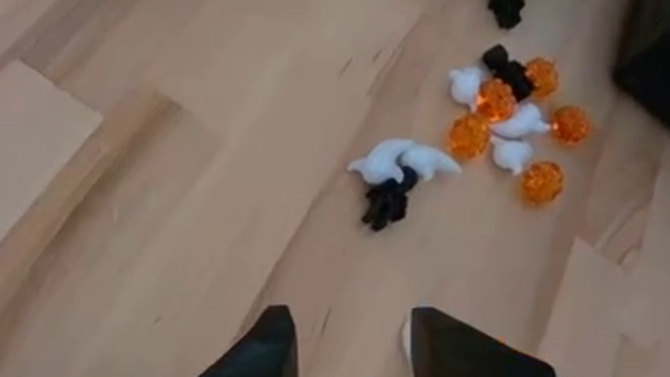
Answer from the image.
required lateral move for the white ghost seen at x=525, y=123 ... right
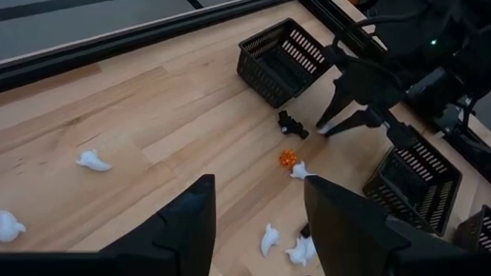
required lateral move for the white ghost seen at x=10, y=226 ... left
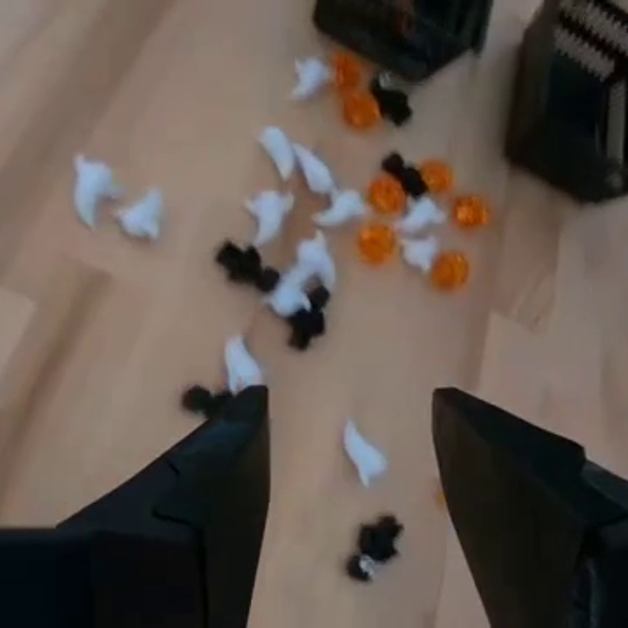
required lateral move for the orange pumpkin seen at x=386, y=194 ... right
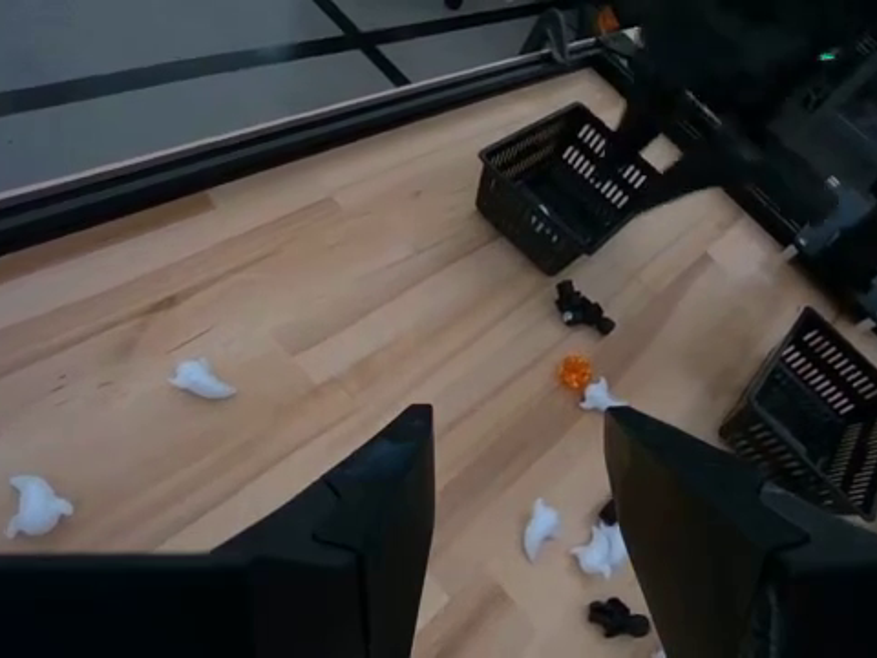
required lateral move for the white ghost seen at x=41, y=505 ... left
